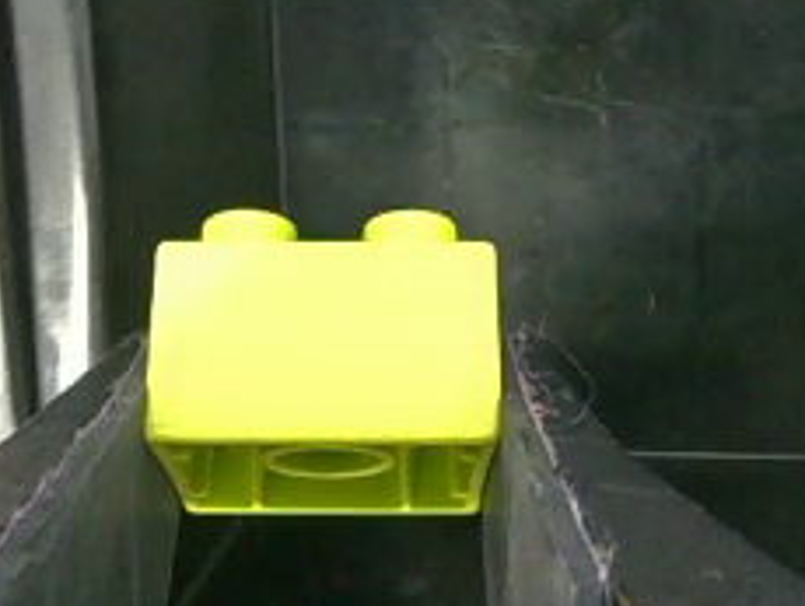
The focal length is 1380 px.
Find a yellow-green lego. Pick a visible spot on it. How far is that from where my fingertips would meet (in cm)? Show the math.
Where the fingertips would meet: at (331, 367), depth: about 14.9 cm
Yellow-green lego: at (327, 376), depth: about 13.1 cm
Forward = object depth - fingertip depth = 13.1 - 14.9 = -1.8 cm
Right of the fingertips: about 0.0 cm
Down from the fingertips: about -0.1 cm
Straight-line distance = sqrt(forward^2 + right^2 + down^2) = sqrt((-1.8)^2 + 0.0^2 + (-0.1)^2) = 1.8 cm
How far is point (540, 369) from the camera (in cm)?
13.1
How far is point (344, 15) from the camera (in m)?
0.223
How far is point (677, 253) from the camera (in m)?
0.220
